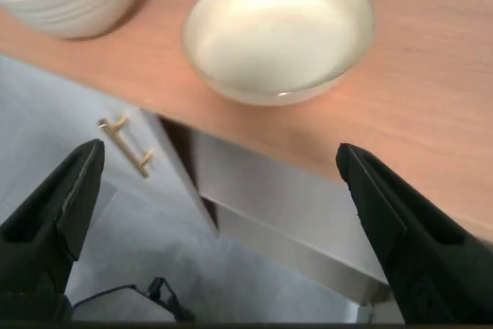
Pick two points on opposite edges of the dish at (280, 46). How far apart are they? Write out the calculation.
Physical span ≈ 13.7 cm
Opposite edges: (183, 46), (368, 46)
Apparent span = 368 - 183 = 185 px
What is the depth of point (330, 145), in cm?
20.6
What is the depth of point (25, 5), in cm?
25.5
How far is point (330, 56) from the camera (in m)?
0.239
